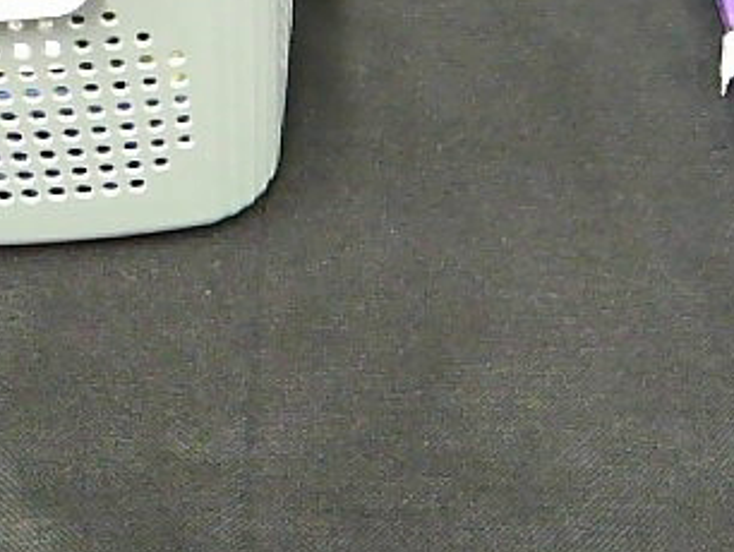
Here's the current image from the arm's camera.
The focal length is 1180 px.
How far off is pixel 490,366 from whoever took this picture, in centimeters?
around 41.1 centimeters
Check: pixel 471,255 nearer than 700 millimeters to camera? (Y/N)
Y
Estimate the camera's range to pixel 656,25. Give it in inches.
around 20.8 inches
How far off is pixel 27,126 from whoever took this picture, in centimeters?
around 39.1 centimeters
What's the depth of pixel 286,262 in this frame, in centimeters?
around 43.9 centimeters
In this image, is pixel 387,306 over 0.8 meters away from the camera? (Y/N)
N
